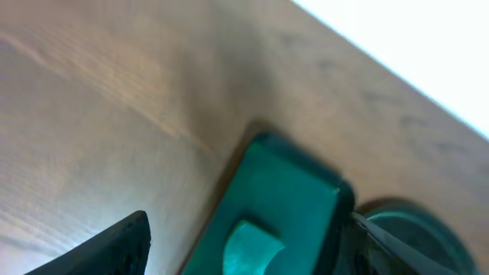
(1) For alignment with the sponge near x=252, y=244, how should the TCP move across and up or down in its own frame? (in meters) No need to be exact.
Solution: Right: 0.01 m; down: 0.19 m
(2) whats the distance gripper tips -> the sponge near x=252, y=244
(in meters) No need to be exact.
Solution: Approximately 0.25 m
